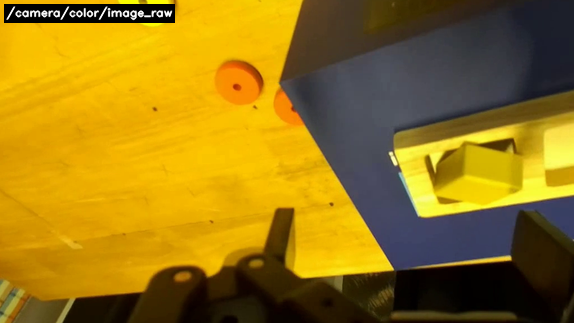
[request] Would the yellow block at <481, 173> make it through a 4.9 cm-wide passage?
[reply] yep
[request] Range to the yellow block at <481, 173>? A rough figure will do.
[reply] approx. 17 cm
